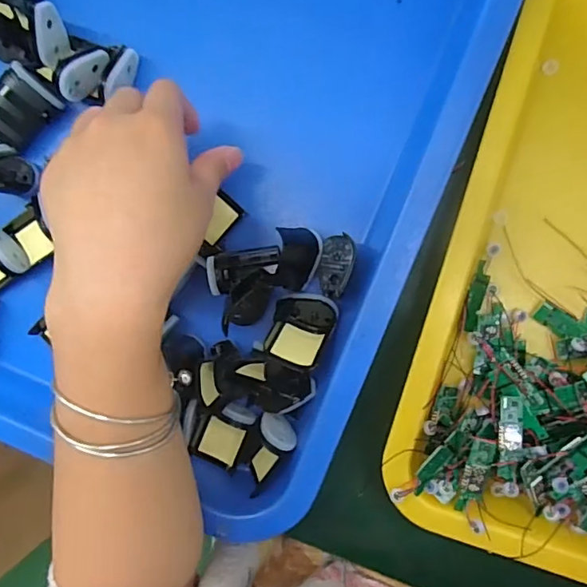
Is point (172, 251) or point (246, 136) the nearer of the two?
point (172, 251)

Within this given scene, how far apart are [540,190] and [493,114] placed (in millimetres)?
54

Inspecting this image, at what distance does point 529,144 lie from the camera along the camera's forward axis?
0.959ft

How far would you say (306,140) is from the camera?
0.317m

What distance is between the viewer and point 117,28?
0.319 m

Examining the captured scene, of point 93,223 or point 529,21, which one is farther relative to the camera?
point 529,21

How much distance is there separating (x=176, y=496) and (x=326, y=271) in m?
0.147

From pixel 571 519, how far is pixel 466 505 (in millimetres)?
58

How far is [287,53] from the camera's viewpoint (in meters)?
0.324

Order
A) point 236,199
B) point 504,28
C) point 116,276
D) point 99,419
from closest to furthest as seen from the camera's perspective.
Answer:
1. point 116,276
2. point 99,419
3. point 504,28
4. point 236,199

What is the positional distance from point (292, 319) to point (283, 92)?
143 mm

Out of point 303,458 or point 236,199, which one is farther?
point 236,199

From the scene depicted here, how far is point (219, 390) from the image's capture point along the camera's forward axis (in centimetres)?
31.0

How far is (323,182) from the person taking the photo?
1.020 feet

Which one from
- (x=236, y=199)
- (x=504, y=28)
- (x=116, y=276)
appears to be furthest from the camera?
(x=236, y=199)

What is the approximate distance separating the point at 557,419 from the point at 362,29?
25.3 centimetres

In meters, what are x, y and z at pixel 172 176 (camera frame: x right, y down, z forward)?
(-0.052, -0.050, 0.220)

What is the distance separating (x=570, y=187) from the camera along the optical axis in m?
0.290

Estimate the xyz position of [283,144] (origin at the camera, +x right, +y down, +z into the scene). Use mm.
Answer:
(-6, -92, 318)

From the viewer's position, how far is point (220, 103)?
0.323 m

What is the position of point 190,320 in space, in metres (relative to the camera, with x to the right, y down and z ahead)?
(-0.064, 0.017, 0.316)

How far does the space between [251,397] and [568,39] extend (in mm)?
269

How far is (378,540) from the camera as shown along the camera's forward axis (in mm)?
308
